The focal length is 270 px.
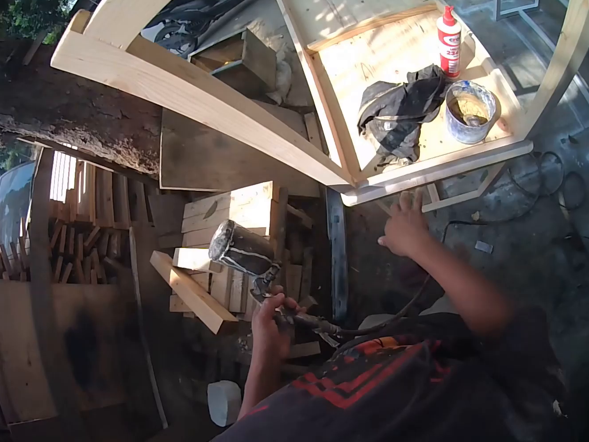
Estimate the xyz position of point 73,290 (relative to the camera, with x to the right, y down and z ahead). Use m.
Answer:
(-0.995, 0.306, 0.897)

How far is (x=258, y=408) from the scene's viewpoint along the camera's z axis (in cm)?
26.4

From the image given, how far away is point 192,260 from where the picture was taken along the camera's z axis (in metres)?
0.962

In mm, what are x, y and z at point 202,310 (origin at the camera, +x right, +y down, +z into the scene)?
(-295, 289, 810)

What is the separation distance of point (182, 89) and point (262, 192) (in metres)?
0.907

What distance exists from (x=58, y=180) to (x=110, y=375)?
5.052 ft

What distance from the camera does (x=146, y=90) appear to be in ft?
0.676

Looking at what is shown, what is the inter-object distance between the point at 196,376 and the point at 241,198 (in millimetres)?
891

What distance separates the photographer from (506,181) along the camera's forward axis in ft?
3.603

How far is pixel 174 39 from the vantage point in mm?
2126

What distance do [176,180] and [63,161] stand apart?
4.407 feet

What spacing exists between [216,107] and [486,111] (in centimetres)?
68.4

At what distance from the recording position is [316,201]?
1.582 m

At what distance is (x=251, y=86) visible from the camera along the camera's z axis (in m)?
1.428

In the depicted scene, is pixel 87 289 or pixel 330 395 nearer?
pixel 330 395

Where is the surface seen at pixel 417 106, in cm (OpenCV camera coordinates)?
(32.0, -29.5, 60.8)

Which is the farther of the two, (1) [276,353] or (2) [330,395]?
(1) [276,353]

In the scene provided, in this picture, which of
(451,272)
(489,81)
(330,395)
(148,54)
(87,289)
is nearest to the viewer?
(148,54)

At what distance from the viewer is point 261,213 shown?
1.083 metres

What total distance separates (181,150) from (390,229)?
3.163 ft

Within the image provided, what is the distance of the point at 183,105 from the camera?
0.245 meters

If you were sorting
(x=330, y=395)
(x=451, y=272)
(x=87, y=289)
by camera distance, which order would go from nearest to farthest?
1. (x=330, y=395)
2. (x=451, y=272)
3. (x=87, y=289)

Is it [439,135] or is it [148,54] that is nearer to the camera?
[148,54]
